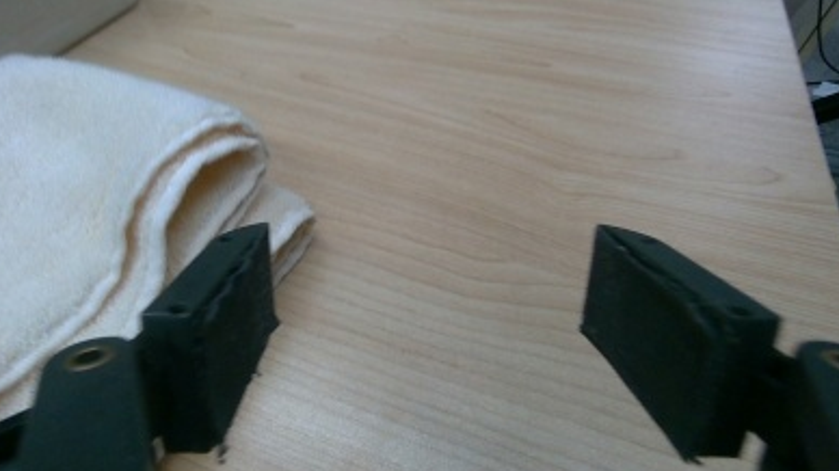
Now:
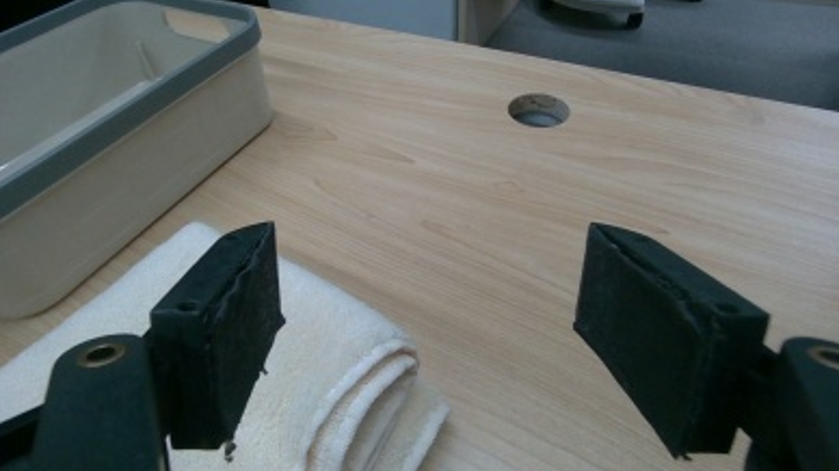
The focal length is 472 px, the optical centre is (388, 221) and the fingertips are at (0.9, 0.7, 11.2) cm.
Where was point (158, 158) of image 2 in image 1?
out of view
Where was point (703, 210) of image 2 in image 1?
[586, 45]
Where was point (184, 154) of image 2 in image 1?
[21, 16]
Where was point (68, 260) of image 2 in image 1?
out of view
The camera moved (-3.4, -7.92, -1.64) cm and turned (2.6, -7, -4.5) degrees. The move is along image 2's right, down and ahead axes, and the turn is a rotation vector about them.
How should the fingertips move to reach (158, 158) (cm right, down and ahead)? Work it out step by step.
Match in image 1: out of view, so can't triangulate
Estimated depth ≈ 31.0 cm
Right of the camera = (x - centre x) · depth / focal length = (158 - 388) · 31.0 / 472 = -15.1 cm
Down from the camera = (y - centre y) · depth / focal length = (158 - 221) · 31.0 / 472 = -4.1 cm
Offset = (right, down, depth) - fingertips = (-15.1, -4.1, 31.0) - (0.9, 0.7, 11.2) = (-16.0, -4.8, 19.8) cm
Is that point where the fingertips would close? no
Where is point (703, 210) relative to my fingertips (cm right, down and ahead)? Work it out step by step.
Match in image 1: (586, 45)
Lens distortion: small
With the camera's turn undone = (586, 45) rotated by (-2.6, 7, 4.5) degrees = (667, 78)
Disparity in y = 78 - 210 = -132 px
Pixels from centre = 78 - 221 = -143 px
Depth = (focal length · move down - pixels from centre · move ahead) / disparity = (472 · (-7.92) - (-143) · (-1.64)) / (-132) = (-3738.24 - 234.52) / (-132) = -3972.76 / (-132) = 30.1 cm
Right of the camera ≈ 20.3 cm
Down from the camera ≈ -0.7 cm
Offset = (right, down, depth) - fingertips = (20.3, -0.7, 30.1) - (0.9, 0.7, 11.2) = (19.4, -1.4, 18.9) cm
Is that point where the fingertips would close? no
